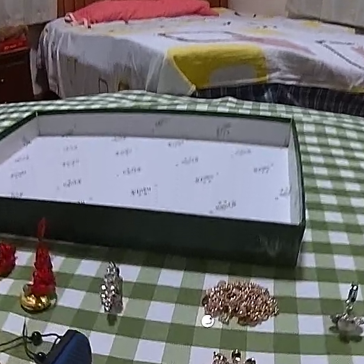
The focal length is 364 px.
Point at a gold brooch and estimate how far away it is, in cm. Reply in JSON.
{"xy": [240, 302], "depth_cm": 20.7}
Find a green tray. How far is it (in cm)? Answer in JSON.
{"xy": [128, 222], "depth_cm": 23.0}
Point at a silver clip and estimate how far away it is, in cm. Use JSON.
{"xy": [111, 290], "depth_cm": 20.0}
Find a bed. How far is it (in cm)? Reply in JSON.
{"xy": [247, 65], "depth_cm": 68.6}
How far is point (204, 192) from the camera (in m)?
0.312
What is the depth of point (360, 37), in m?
1.359
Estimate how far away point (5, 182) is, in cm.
31.8
